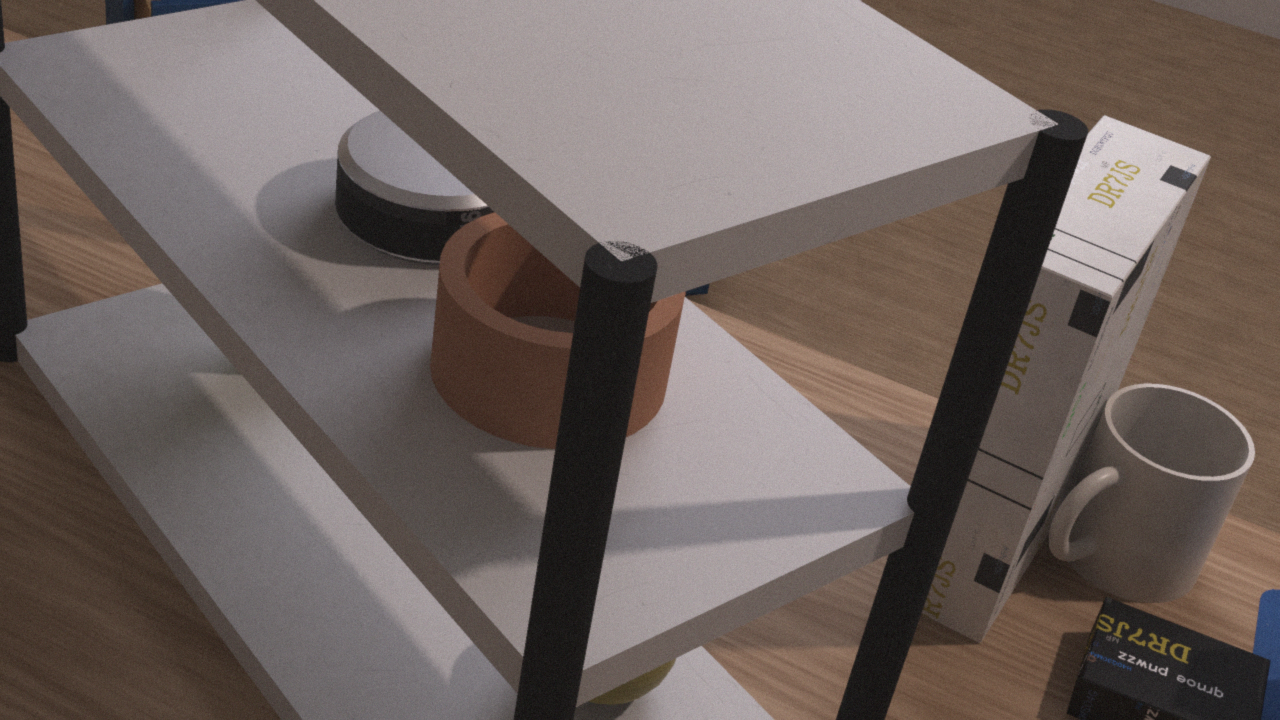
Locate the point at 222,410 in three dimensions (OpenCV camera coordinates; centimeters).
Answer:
(-21.7, 2.6, 89.5)

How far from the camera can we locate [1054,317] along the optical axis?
29.78 inches

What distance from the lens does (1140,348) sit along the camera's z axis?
109.48 inches

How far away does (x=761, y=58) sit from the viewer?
56.5 centimetres

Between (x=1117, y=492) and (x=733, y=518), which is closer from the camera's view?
(x=733, y=518)

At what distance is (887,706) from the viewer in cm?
71.6

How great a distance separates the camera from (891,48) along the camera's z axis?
0.585 m

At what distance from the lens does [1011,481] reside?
0.809 m

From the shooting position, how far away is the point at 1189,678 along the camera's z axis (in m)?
0.830

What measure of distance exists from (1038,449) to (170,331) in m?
0.468

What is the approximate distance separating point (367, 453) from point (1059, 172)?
266mm

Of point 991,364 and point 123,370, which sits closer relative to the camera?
point 991,364

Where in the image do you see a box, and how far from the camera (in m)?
(1163,672), 0.831 m

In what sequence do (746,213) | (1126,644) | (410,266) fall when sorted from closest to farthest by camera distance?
(746,213) → (410,266) → (1126,644)

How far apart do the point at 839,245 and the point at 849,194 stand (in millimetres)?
2410

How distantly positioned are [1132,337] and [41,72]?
0.559m

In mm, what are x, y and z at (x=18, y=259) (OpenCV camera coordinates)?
(-324, -52, 896)

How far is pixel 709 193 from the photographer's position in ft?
1.612
